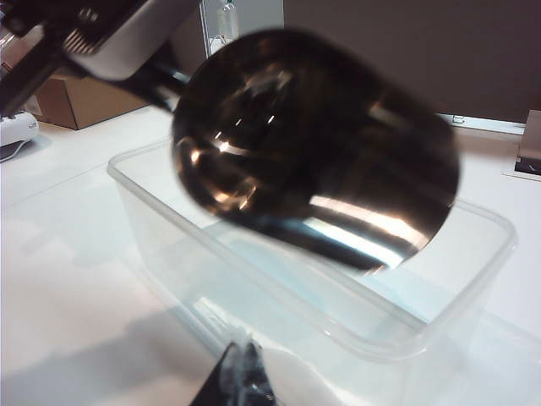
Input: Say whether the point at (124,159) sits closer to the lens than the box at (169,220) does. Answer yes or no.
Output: no
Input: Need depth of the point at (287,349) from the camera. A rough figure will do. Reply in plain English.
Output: It's 28 centimeters away.
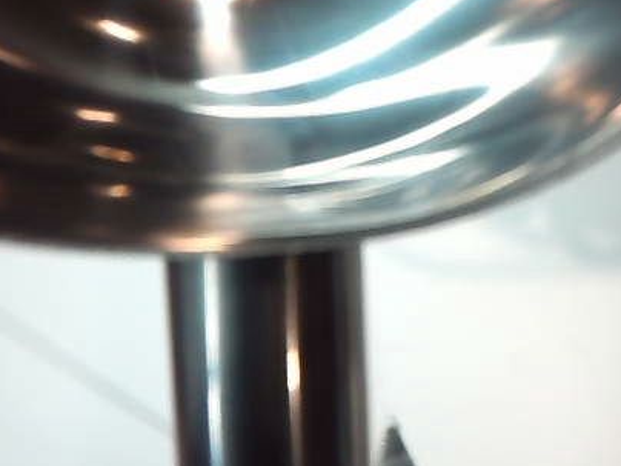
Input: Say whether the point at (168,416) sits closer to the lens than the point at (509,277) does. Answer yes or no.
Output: no
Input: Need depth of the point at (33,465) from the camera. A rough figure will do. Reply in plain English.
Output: It's 41 centimeters away.
